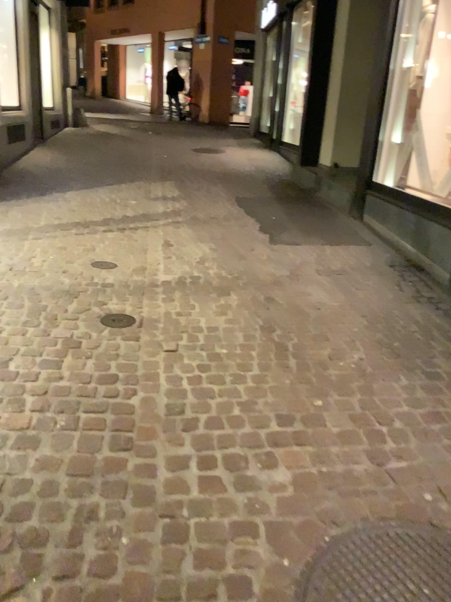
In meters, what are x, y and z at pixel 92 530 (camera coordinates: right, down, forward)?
(-0.41, 0.71, 1.62)

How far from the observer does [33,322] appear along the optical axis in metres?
2.83

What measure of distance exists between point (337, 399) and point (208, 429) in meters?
0.62

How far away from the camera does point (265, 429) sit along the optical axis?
2139mm

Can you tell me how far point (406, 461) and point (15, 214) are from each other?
13.8 feet

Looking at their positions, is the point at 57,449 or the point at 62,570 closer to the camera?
the point at 62,570

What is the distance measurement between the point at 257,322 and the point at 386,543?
5.25ft

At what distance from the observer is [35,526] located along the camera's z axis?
161cm

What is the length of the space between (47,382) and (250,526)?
115cm

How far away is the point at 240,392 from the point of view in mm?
2398

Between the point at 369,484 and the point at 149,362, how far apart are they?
120 cm

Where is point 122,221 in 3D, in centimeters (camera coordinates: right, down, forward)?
(-98, -75, 493)

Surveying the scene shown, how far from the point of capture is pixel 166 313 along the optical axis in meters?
3.14

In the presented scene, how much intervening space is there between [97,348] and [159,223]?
2465mm

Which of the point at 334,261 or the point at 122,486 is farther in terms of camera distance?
the point at 334,261

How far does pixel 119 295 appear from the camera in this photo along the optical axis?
331cm

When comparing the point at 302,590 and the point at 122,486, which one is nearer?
the point at 302,590

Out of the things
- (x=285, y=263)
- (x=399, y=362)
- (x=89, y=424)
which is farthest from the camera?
(x=285, y=263)

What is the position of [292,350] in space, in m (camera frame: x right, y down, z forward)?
(0.36, 0.26, 2.78)

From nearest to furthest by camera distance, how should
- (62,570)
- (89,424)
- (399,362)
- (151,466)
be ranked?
(62,570)
(151,466)
(89,424)
(399,362)

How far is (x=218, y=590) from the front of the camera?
1468mm

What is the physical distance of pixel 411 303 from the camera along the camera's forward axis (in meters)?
3.43

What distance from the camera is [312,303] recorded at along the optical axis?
337 centimetres
